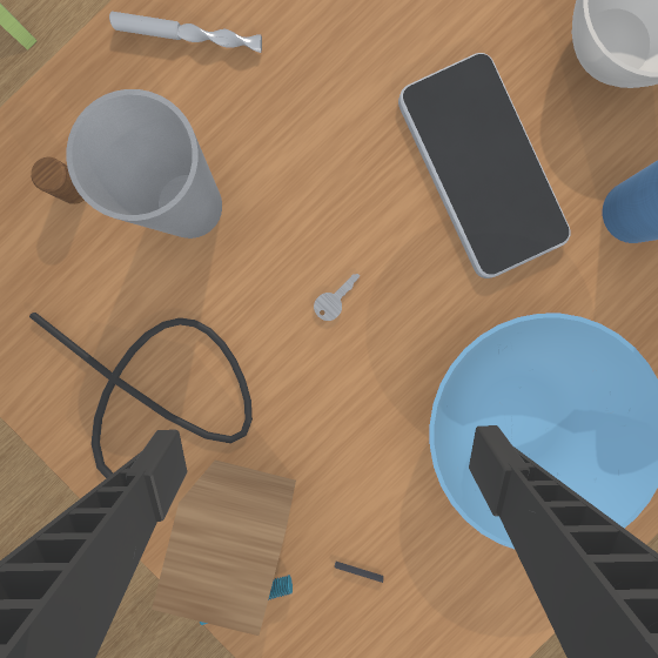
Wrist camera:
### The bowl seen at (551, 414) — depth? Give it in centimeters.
Around 25.6 cm.

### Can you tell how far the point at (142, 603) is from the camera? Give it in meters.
Around 1.085 m.

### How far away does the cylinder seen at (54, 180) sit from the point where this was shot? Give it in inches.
Around 9.1 in.

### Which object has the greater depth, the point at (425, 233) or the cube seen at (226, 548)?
The point at (425, 233).

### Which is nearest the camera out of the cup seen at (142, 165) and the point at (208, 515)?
The point at (208, 515).

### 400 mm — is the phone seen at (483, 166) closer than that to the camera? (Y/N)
Y.

